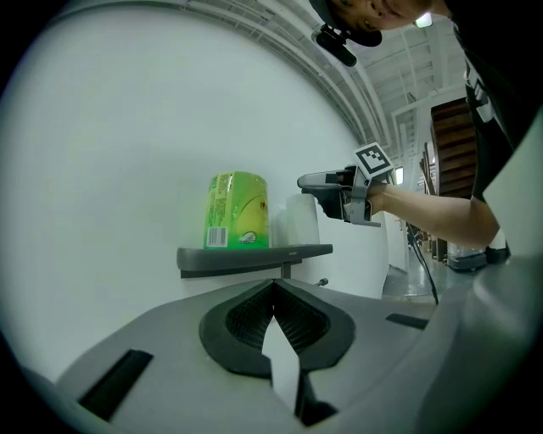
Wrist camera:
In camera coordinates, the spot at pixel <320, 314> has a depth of 5.5 centimetres.
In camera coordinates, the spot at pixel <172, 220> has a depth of 16.9 centimetres.
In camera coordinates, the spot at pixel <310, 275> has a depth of 35.6 centimetres.
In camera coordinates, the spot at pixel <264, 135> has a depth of 33.0 centimetres.
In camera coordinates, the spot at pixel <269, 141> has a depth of 33.7 centimetres.
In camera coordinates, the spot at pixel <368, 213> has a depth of 20.4 centimetres.
